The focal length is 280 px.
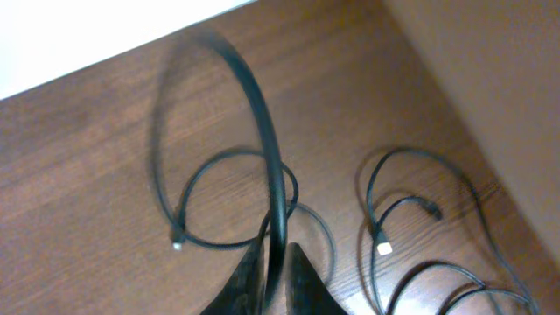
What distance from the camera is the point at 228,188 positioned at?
0.361 meters

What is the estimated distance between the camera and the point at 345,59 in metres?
0.416

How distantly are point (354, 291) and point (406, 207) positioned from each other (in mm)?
128

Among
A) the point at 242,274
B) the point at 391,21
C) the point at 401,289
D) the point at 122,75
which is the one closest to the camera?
the point at 242,274

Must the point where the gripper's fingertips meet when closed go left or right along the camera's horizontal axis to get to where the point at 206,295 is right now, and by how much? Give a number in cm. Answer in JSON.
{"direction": "left", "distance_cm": 8.3}

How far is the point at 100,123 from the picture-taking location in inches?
14.27

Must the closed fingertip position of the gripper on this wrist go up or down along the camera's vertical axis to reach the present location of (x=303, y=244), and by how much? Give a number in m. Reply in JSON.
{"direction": "down", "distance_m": 0.076}

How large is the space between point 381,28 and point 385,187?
245 millimetres

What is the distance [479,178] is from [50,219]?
561 millimetres

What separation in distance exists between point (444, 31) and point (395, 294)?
0.351 m

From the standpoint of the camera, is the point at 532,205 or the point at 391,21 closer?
the point at 532,205

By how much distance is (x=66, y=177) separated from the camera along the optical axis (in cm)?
34.5

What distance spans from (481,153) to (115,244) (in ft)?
1.652

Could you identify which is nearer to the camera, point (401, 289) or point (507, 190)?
point (401, 289)

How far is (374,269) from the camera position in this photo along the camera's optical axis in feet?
1.173

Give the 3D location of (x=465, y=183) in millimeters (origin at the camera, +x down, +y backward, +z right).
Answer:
(38, -394, 263)

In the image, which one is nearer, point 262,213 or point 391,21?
point 262,213

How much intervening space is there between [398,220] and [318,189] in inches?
4.46

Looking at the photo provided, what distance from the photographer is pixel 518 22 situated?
30.2 cm

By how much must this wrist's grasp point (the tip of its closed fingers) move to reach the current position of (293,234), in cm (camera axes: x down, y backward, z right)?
(6.4, -26.2, 2.0)

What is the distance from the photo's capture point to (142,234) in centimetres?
34.0

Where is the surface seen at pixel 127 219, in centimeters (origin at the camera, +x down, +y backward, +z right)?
(7.6, -34.2, -18.2)

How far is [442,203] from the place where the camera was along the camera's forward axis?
0.385m

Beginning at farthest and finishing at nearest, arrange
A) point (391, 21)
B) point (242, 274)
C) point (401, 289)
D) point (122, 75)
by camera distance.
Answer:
point (391, 21), point (122, 75), point (401, 289), point (242, 274)

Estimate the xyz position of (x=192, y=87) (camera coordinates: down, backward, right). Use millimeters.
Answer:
(-94, -385, -116)

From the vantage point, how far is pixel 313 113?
1.292ft

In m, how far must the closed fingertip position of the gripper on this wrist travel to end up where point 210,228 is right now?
0.273
